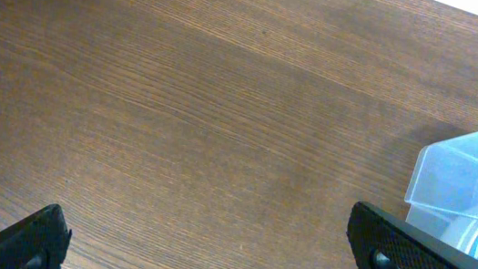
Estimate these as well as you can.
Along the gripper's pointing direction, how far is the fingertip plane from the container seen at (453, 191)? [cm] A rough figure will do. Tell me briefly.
17 cm more.

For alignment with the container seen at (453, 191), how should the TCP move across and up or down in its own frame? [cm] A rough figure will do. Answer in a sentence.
Shift 25 cm to the right and 13 cm down.

